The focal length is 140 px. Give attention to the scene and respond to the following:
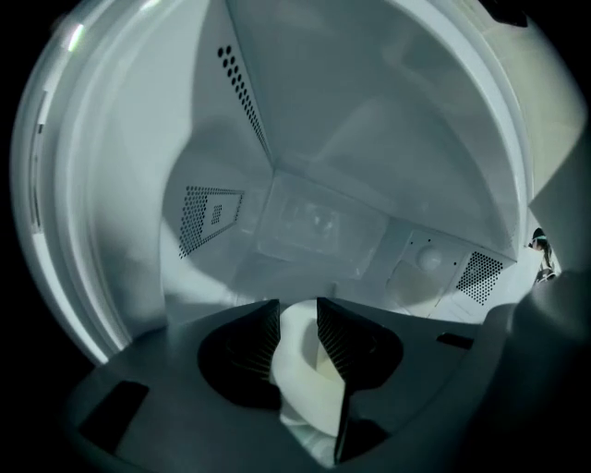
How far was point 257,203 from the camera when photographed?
0.780ft

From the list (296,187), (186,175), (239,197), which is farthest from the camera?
(296,187)

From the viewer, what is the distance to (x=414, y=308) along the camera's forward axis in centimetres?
18.4

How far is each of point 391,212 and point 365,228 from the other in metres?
0.067

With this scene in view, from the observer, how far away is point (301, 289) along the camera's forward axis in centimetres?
21.8

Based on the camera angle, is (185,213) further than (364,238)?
No

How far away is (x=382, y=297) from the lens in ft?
0.844

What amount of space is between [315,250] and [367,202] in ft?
0.499

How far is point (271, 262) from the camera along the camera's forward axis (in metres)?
0.263

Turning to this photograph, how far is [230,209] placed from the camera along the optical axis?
0.165 m

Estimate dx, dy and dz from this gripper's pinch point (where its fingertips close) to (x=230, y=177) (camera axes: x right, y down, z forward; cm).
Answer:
(-7.4, -10.9, 1.4)

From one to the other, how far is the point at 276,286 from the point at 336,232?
176 millimetres

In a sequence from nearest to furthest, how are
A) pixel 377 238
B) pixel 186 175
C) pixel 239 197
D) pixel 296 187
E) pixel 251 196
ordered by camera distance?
pixel 186 175 < pixel 239 197 < pixel 251 196 < pixel 296 187 < pixel 377 238

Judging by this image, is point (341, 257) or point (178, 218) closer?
point (178, 218)

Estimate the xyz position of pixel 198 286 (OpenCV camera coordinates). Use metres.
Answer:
(-0.098, 0.052, 0.117)

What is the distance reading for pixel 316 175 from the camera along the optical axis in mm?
228

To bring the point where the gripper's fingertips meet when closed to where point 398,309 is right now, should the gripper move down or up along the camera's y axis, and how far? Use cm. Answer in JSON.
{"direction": "down", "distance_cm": 8.7}

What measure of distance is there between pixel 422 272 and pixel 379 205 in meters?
0.149

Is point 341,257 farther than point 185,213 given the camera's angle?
Yes

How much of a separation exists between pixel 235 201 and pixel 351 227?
243 mm

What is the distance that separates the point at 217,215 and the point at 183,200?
0.060 meters

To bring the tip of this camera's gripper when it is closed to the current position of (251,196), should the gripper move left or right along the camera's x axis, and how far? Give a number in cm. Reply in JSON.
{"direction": "left", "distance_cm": 8.2}

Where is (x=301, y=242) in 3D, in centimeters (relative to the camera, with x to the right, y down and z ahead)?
(0.9, 1.7, 30.0)

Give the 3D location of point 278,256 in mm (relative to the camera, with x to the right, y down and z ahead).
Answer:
(-40, 46, 294)

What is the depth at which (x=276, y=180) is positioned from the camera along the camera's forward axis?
0.822ft

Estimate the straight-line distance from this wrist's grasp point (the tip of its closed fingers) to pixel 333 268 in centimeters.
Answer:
23.3

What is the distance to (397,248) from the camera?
0.852ft
